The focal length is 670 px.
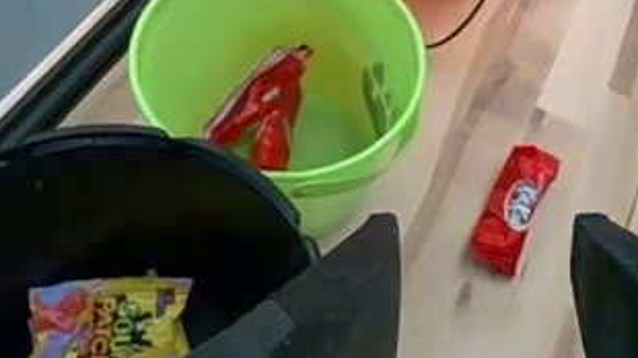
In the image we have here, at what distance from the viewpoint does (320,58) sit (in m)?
0.428

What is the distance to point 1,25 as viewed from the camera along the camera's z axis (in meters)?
1.568

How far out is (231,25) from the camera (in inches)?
15.71

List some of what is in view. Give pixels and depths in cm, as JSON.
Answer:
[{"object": "yellow packet", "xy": [101, 319], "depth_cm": 35.4}, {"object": "red KitKat bar", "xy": [515, 204], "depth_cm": 40.8}]

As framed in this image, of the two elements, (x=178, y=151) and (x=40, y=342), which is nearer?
(x=178, y=151)

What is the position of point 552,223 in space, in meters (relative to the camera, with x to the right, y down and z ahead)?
(0.153, 0.029, 0.421)

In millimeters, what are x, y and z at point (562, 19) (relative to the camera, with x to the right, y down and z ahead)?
(196, -128, 506)

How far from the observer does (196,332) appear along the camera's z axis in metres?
0.367

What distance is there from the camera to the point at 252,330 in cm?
7.1

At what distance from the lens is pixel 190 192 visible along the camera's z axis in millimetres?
312

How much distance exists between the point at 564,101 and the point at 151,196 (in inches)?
11.86

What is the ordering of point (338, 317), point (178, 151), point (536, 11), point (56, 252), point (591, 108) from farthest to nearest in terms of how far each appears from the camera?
point (536, 11) → point (591, 108) → point (56, 252) → point (178, 151) → point (338, 317)

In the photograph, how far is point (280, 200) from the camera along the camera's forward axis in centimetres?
27.7

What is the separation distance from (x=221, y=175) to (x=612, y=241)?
0.720 feet

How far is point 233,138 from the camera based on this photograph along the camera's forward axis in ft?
1.361

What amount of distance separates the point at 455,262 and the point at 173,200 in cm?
17.8

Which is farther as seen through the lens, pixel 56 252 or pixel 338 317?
pixel 56 252

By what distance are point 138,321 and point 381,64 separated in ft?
0.625
